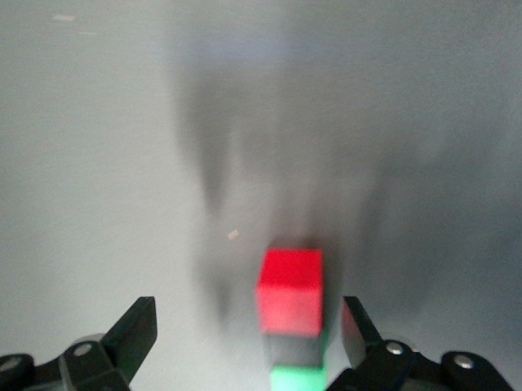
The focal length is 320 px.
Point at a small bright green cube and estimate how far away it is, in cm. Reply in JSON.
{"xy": [285, 378], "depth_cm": 20.1}
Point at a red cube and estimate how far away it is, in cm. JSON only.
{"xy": [289, 288], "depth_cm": 15.6}
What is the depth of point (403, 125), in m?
0.154
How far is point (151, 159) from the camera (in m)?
0.175
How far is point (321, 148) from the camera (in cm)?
16.3
